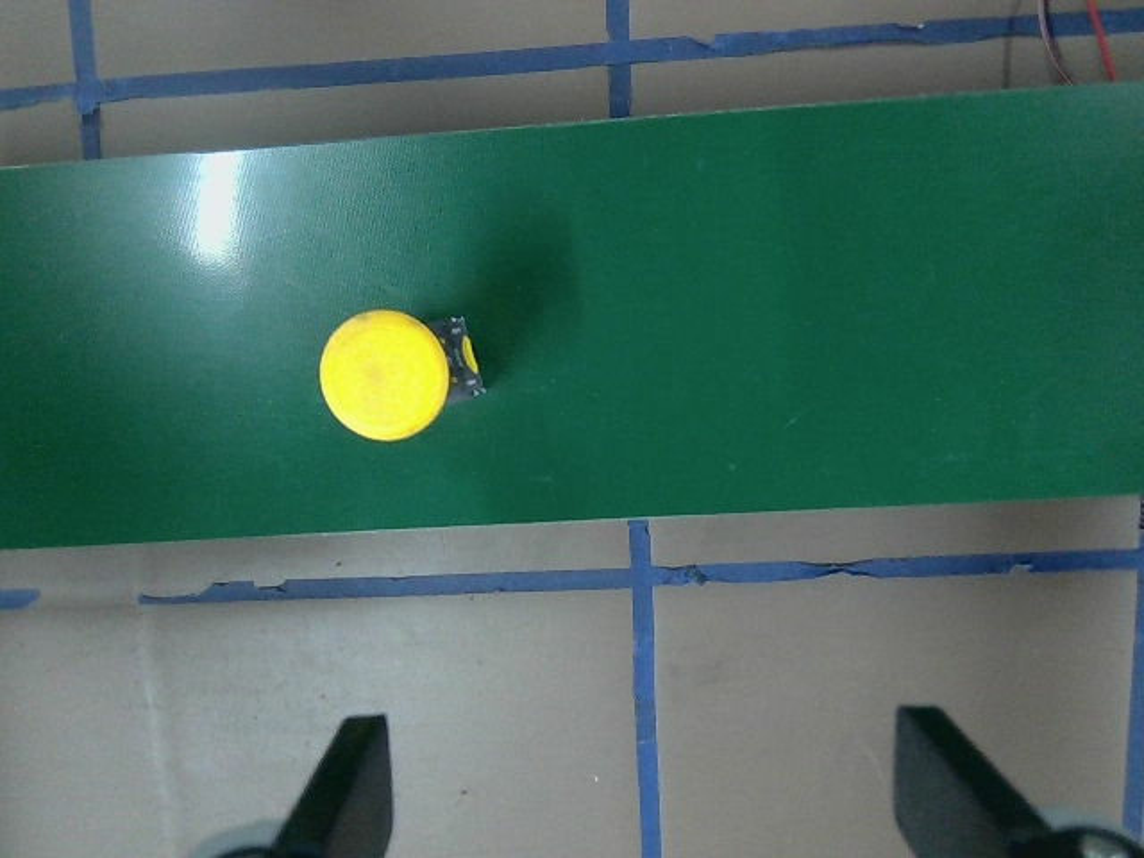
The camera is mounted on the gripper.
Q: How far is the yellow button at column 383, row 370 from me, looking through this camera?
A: 255 millimetres from the camera.
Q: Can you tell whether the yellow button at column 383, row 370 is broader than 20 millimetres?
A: Yes.
